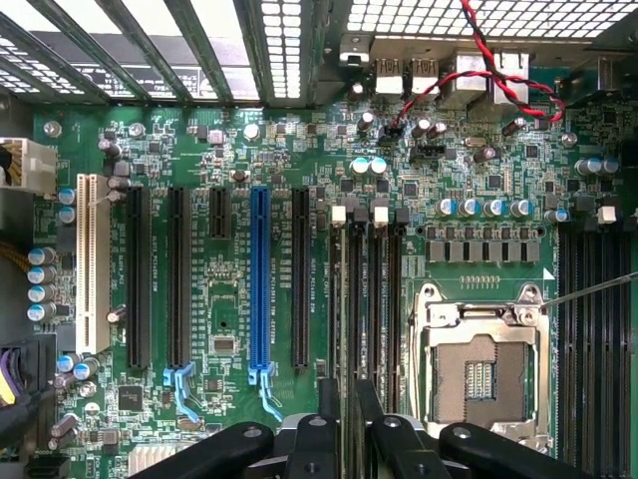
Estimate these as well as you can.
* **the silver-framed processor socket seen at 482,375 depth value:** 209 mm
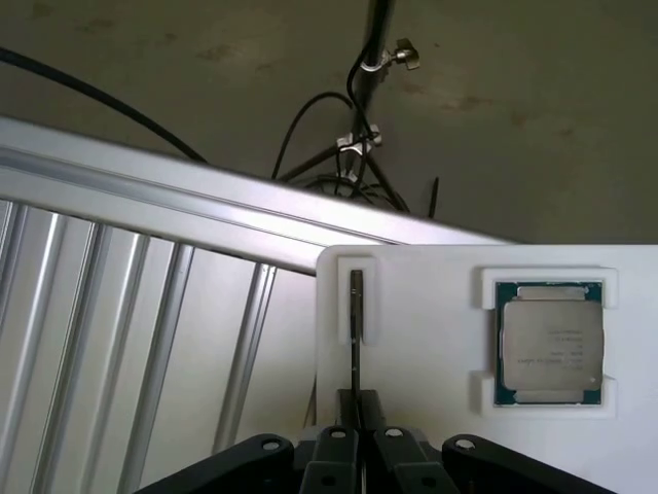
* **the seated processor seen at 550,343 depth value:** 168 mm
